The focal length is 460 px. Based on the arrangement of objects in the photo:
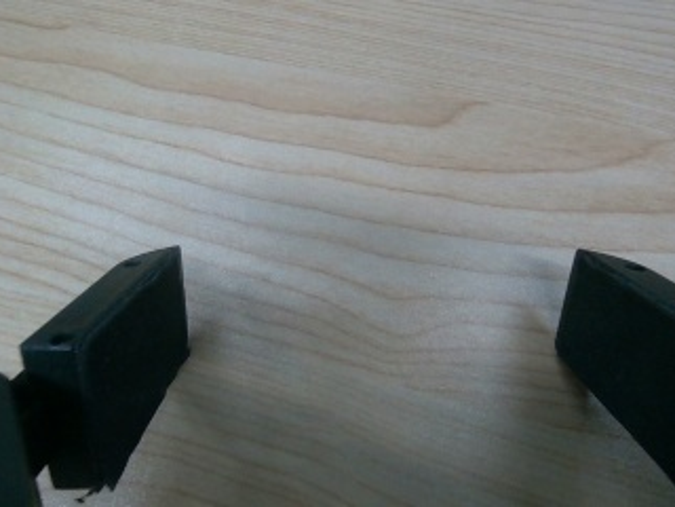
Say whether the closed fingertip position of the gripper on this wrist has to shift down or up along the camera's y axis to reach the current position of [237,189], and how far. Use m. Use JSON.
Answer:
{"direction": "up", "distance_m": 0.023}

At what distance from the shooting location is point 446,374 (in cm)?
9.8

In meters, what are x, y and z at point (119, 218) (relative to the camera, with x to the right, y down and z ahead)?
(-0.055, -0.009, 0.115)

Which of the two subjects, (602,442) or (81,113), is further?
(81,113)

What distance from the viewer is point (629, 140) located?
0.129m

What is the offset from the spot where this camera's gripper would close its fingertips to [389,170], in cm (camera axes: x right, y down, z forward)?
(0.8, -2.9, 1.0)

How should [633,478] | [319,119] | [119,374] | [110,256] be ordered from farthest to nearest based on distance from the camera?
[319,119] > [110,256] > [633,478] > [119,374]

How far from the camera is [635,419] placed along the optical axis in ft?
0.235

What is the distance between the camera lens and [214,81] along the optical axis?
0.138 metres

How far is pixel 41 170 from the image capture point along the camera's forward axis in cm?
12.1

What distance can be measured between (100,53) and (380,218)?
4.15 inches

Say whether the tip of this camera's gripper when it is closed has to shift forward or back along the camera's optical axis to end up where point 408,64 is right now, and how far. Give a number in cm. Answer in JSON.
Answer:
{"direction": "forward", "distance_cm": 2.9}

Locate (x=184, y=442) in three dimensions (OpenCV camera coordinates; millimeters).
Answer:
(-31, 38, 91)

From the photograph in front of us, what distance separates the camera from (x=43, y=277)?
10.7 cm

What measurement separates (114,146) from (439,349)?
101mm

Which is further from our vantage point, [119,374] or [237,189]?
[237,189]

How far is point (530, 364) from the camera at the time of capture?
99 mm

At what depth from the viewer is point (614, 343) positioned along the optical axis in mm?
75

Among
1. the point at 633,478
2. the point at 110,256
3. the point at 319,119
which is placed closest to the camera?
the point at 633,478

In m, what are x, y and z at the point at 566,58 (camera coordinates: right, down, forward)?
(0.071, -0.061, 0.144)

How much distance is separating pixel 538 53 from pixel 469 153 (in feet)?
0.158

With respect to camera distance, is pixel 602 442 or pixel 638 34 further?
pixel 638 34

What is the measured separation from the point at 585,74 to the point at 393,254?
3.44 inches

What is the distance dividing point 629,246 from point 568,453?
5.3 cm

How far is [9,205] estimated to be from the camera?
0.380 ft

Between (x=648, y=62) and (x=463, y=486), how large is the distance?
13.8 centimetres

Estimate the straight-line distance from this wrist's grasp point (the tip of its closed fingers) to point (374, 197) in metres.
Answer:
0.022
